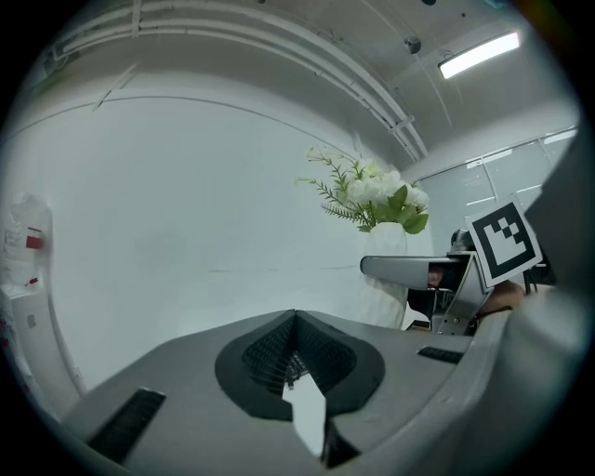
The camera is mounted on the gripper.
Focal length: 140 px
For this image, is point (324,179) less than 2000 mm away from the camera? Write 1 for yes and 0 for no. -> 1
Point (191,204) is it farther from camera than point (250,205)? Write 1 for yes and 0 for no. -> 0
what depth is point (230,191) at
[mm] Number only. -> 751
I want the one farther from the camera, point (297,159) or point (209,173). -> point (297,159)
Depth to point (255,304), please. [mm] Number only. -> 720
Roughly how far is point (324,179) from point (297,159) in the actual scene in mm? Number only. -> 286
